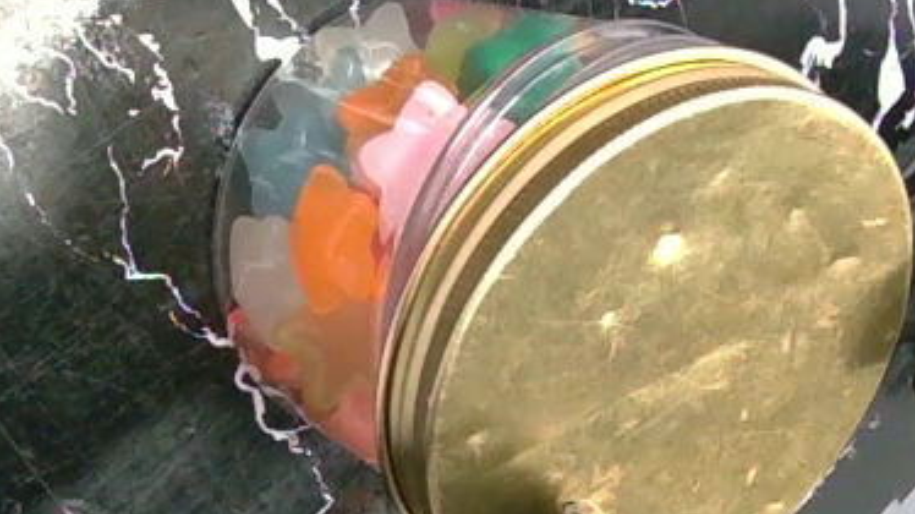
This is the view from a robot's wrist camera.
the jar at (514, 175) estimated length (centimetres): 10.7
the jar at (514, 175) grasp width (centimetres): 7.0
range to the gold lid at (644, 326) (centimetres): 13.6
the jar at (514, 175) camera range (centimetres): 12.4
